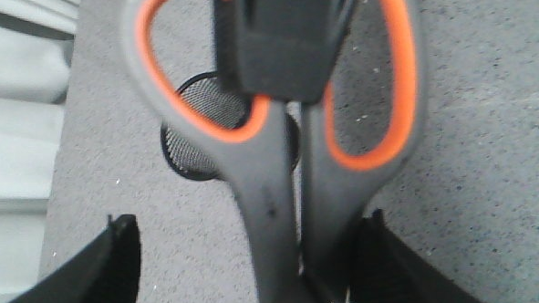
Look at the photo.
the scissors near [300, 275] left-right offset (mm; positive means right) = 13
